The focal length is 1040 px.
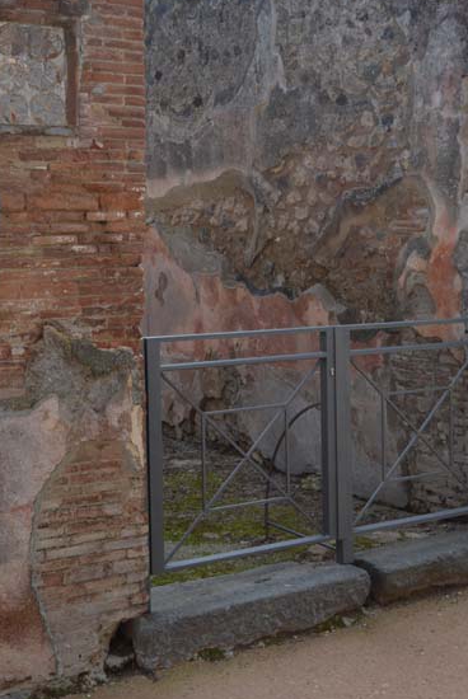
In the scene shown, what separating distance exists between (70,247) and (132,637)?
1561 millimetres

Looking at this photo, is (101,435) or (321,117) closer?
(101,435)

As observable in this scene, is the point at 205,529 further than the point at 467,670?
Yes

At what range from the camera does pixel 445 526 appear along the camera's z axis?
565 cm

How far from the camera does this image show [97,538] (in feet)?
13.6

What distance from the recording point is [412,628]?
4697mm

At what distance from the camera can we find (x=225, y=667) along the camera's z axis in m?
4.33

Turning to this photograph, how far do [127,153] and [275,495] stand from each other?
3190 millimetres

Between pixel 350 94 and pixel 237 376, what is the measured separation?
7.18 ft

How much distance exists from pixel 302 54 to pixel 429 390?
2433mm

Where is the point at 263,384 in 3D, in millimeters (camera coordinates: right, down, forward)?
(205, 234, 7140)

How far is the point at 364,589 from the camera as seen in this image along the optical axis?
15.8 feet

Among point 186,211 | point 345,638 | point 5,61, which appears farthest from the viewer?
point 186,211

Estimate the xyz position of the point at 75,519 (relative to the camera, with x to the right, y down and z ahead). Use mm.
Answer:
(-602, 645, 4112)

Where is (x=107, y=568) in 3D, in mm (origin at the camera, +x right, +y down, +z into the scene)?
(-489, 851, 4199)

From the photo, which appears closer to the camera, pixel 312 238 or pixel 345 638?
pixel 345 638

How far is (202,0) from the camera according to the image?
752cm

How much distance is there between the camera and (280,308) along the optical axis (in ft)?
22.8

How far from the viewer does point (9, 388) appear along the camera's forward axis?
3960 millimetres

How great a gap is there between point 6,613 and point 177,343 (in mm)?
4010

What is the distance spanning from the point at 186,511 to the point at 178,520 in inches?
6.1

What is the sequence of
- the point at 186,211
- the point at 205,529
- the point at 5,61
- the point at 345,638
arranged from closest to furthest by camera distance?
the point at 5,61
the point at 345,638
the point at 205,529
the point at 186,211

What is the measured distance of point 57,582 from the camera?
4.10 m
